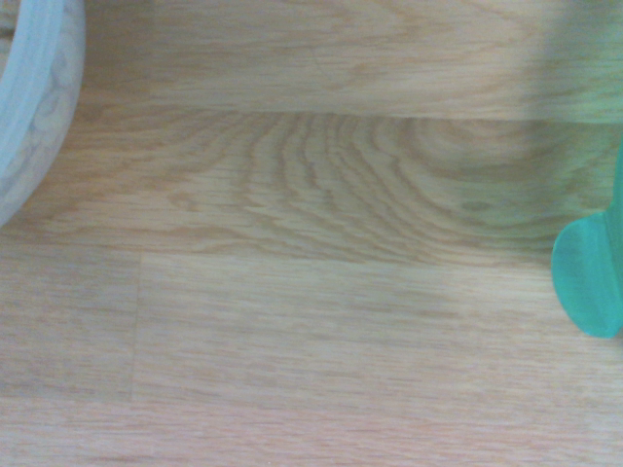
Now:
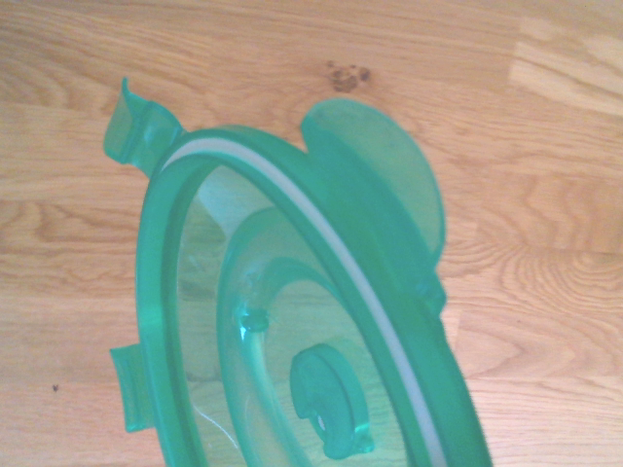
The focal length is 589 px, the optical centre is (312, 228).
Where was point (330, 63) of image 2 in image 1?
out of view
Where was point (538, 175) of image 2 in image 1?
out of view
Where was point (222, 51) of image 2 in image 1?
out of view
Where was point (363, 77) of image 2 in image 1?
out of view
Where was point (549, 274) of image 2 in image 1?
out of view
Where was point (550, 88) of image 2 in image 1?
out of view
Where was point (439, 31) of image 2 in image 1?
out of view
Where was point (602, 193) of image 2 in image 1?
out of view
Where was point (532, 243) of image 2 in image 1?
out of view
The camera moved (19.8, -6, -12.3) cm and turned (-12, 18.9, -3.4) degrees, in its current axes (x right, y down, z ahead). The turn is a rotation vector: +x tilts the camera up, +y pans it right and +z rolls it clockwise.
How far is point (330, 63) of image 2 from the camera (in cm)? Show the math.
Match in image 1: out of view, so can't triangulate
Depth by eye ≈ 36.9 cm
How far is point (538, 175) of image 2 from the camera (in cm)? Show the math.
Match in image 1: out of view, so can't triangulate
Depth by eye ≈ 42.8 cm
